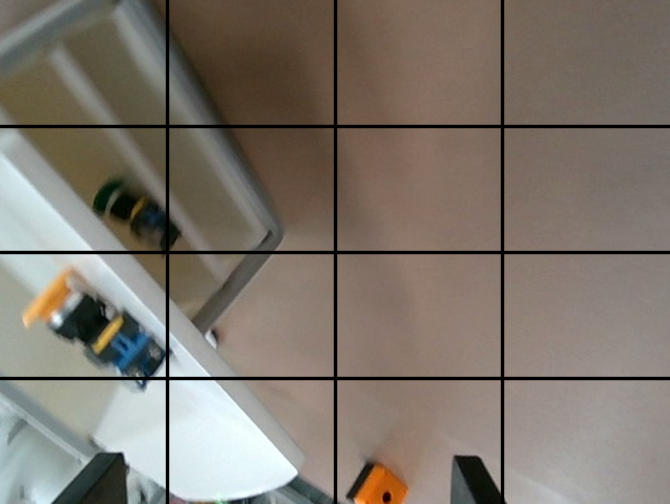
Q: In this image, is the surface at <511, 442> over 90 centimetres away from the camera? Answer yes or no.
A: no
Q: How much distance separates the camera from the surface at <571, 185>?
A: approx. 34.5 centimetres
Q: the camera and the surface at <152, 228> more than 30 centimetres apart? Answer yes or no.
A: yes
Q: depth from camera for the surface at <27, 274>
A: approx. 40.9 centimetres
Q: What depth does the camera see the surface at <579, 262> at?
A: approx. 38.4 centimetres
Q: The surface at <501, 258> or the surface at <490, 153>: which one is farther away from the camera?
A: the surface at <501, 258>
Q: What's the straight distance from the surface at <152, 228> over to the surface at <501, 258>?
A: approx. 30.1 centimetres
